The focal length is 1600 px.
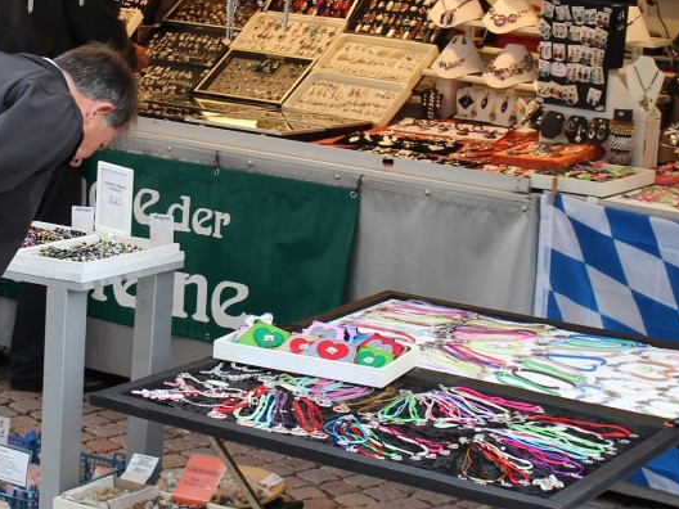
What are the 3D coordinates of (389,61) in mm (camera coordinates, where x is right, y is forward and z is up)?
(206, 6638, 808)

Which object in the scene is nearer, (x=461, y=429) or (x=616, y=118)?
(x=461, y=429)

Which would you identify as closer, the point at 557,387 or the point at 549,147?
the point at 557,387

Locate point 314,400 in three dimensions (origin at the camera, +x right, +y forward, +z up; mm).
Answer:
(-57, 3599, -326)

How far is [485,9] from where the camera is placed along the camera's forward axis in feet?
21.6

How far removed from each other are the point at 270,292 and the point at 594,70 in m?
1.37

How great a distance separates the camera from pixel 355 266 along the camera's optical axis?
18.2 ft

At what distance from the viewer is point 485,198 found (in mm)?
5279

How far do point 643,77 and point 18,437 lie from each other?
8.27 feet

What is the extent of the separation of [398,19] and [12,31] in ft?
5.68

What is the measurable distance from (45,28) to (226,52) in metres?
1.10

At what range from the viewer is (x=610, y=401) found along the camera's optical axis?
371 centimetres

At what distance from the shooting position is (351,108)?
6382 millimetres

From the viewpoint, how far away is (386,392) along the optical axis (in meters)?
3.71

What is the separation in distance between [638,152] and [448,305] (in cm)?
136

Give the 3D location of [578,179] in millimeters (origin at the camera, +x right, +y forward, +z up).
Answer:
(766, 5158, 243)

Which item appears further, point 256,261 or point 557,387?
point 256,261

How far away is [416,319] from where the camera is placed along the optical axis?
4357mm

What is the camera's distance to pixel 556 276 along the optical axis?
17.1 ft

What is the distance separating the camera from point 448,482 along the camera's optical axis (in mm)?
3103

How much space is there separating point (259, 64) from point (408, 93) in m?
0.79
